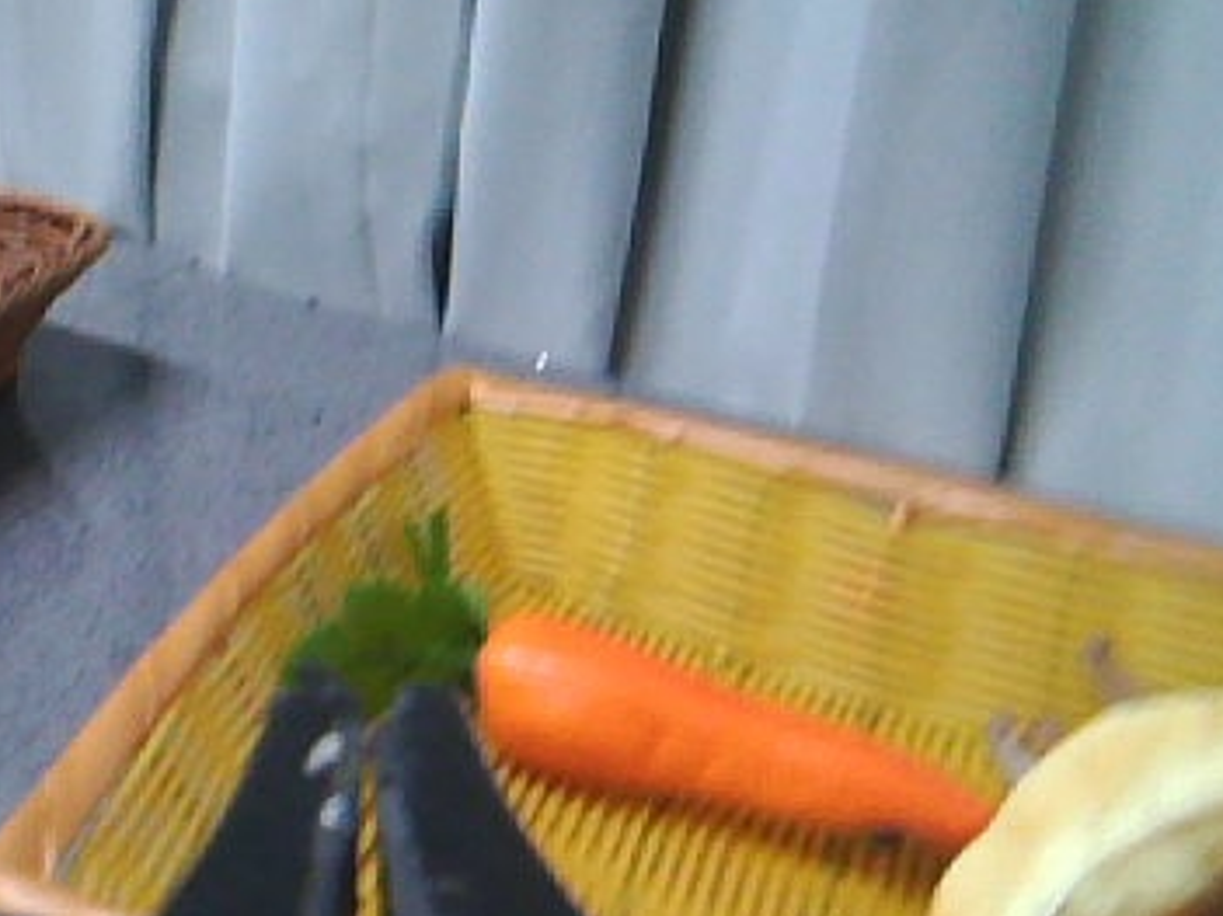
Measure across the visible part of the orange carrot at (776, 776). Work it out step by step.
True size ≈ 13.1 cm
Edges: (473, 667), (965, 845)
Size in pixels = √((965 - 473)² + (845 - 667)²) = 523 px
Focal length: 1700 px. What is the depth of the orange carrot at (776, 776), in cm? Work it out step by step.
Distance from the camera = focal length × true size / size in pixels = 1700 × 13.1 / 523 = 42.6 cm
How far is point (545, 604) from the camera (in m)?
0.547
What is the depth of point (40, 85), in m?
0.824
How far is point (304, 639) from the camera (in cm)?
44.9
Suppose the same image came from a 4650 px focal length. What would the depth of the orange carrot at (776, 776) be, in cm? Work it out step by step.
Distance from the camera = focal length × true size / size in pixels = 4650 × 13.1 / 523 = 116.5 cm
